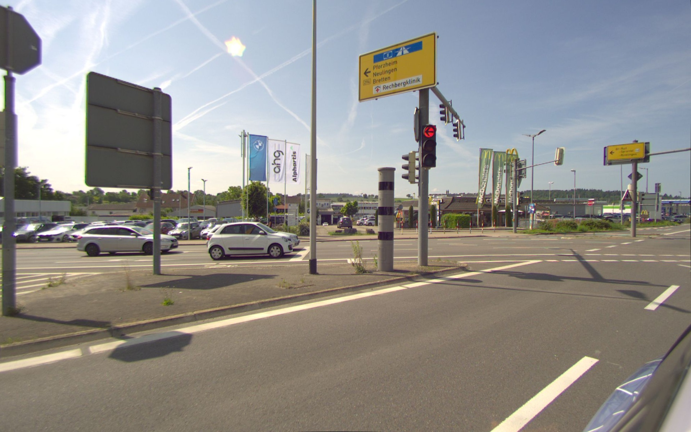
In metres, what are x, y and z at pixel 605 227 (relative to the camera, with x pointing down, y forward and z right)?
(1.39, 33.19, 24.55)

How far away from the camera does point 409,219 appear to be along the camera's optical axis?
145 feet

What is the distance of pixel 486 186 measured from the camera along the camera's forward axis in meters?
40.9

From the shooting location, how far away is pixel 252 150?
92.1 feet

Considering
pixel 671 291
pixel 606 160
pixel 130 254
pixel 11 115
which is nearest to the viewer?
pixel 11 115

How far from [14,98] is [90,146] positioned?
3684mm

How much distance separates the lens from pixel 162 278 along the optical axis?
944 cm

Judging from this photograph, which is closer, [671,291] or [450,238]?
[671,291]

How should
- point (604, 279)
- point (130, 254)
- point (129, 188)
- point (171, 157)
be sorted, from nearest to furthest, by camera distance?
1. point (604, 279)
2. point (129, 188)
3. point (171, 157)
4. point (130, 254)

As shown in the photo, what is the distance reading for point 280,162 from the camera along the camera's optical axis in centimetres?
3024

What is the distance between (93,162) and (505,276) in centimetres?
1063

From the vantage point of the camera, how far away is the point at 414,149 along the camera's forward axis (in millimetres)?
10114

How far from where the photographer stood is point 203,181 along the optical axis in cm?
4409

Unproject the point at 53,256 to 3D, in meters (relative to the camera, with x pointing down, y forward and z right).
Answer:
(2.26, 18.74, -15.08)

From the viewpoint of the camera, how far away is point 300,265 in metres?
11.4

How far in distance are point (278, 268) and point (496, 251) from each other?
31.5 feet

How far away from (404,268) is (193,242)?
2026cm

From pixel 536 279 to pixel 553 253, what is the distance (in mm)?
6375

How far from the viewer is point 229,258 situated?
50.4ft

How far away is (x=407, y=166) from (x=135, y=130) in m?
7.69

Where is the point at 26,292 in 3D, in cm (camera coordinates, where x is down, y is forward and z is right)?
(167, 764, -673)

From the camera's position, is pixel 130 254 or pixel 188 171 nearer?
pixel 130 254

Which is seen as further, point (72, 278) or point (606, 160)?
point (606, 160)
